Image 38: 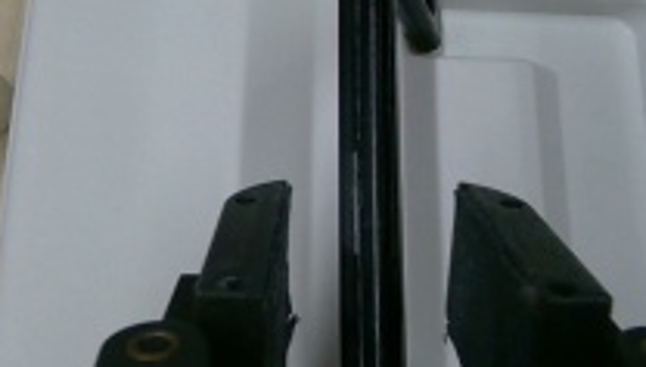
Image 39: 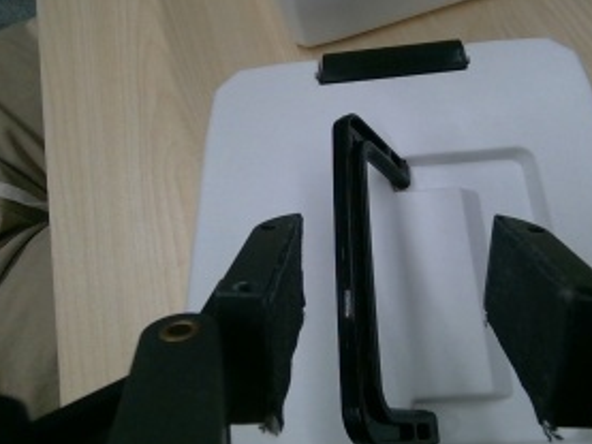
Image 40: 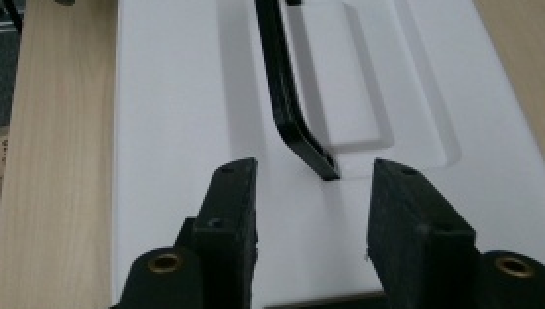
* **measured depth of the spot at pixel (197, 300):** 2.4in
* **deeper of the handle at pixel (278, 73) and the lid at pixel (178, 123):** the lid
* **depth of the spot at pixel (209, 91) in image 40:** 7.5in
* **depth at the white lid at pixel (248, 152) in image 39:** 8.2in
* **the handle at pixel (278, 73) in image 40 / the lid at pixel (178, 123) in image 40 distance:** 2.3in
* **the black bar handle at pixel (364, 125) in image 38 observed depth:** 3.8in
